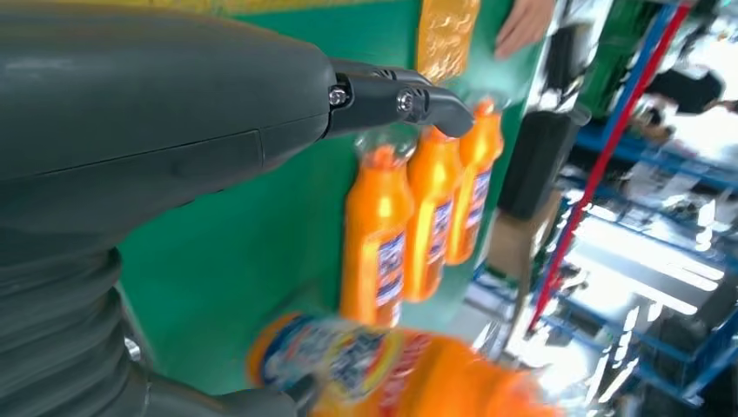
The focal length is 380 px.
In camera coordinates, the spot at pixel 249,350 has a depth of 37.6 cm.
